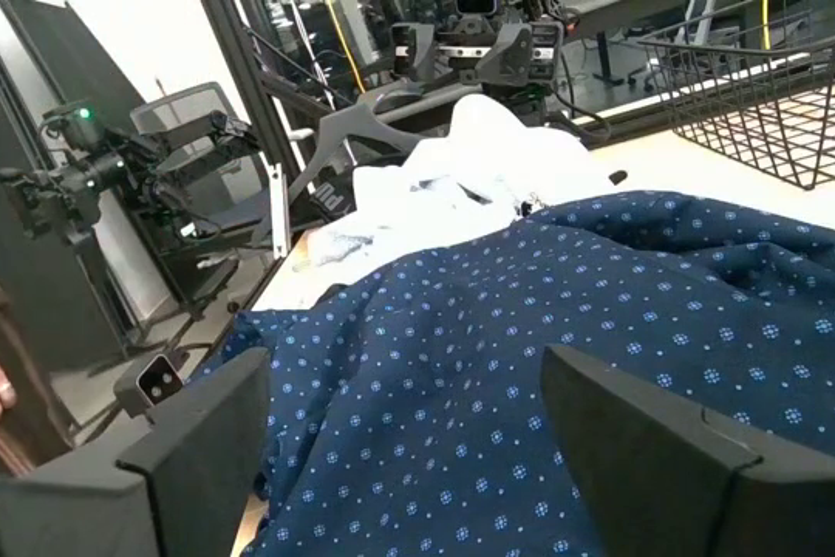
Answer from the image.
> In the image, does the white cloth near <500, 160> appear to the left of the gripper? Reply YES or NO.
NO.
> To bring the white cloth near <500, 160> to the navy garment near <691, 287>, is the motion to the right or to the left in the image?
Right.
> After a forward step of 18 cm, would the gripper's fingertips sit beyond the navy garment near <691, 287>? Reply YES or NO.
YES.
